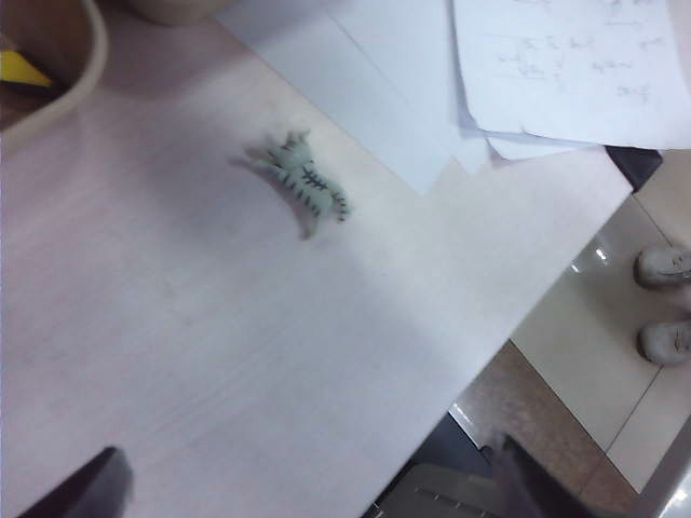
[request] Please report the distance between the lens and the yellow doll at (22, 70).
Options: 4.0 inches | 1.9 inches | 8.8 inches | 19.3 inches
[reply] 8.8 inches
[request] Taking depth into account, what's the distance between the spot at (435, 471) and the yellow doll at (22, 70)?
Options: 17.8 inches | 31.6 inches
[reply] 31.6 inches
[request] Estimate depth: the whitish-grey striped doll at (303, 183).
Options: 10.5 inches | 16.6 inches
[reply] 10.5 inches
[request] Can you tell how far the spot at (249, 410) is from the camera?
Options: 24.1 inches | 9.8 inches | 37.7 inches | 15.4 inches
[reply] 9.8 inches
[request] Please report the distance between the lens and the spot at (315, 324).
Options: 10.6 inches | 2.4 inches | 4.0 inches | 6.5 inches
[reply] 10.6 inches
